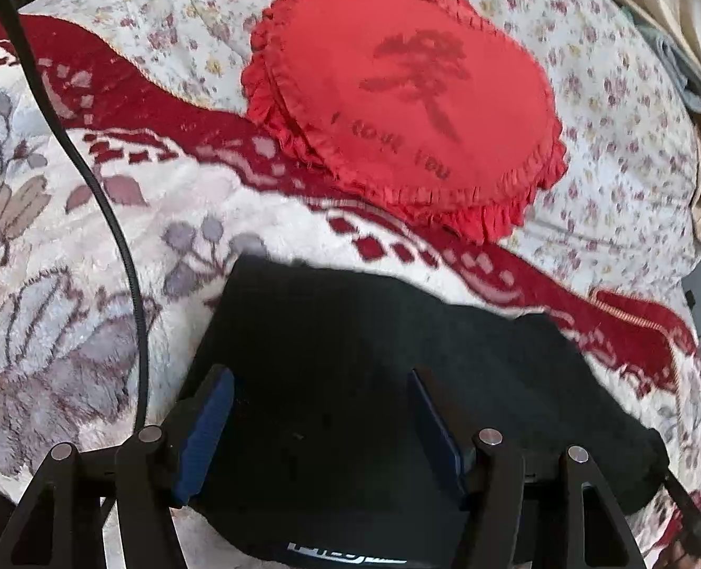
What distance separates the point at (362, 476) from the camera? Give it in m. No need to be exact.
I'd estimate 0.14 meters.
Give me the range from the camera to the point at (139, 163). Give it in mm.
It's about 231 millimeters away.
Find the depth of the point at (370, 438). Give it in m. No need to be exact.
Depth: 0.15 meters.
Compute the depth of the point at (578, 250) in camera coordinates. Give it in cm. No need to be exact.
I'd say 49 centimeters.
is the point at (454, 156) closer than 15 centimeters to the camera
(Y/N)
N
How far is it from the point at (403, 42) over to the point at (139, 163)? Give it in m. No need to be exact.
roughly 0.29 meters
